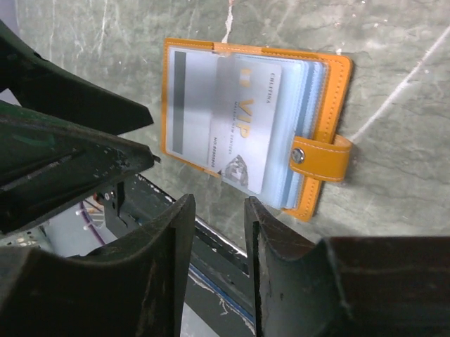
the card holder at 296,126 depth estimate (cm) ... 16.4
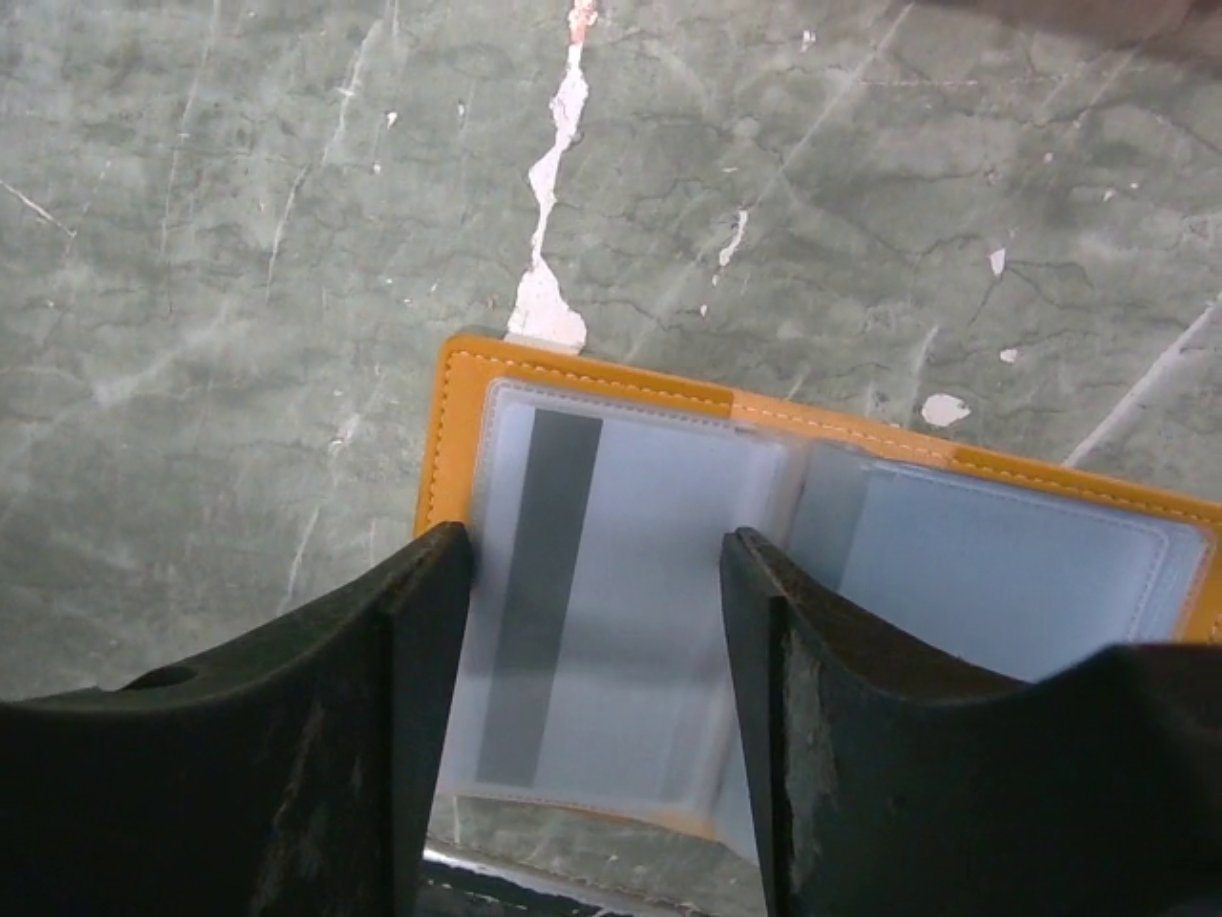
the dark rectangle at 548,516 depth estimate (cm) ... 15.3
